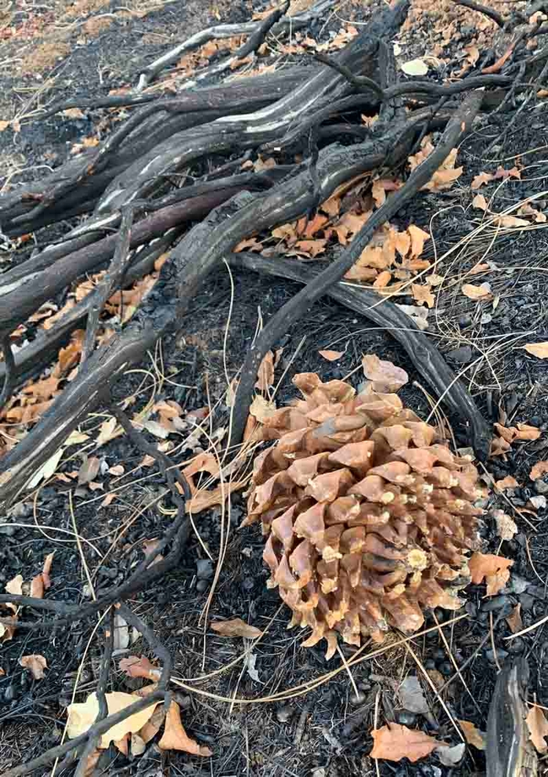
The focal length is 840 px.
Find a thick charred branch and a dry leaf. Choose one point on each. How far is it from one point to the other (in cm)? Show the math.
Thick charred branch: at (346, 264), depth: about 84.6 cm
Dry leaf: at (114, 705), depth: about 70.2 cm
Difference across the image: about 44.2 cm
Depth difference = 84.6 - 70.2 = 14.4 cm
Distance = sqrt(difference across the image^2 + depth difference^2) = sqrt(44.2^2 + 14.4^2) = 46.5 cm
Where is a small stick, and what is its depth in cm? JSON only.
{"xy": [110, 282], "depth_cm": 78.3}
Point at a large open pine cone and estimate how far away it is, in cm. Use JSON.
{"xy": [361, 512], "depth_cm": 63.6}
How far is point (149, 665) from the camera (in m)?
0.732
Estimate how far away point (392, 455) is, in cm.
64.9
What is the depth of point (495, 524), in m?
0.725
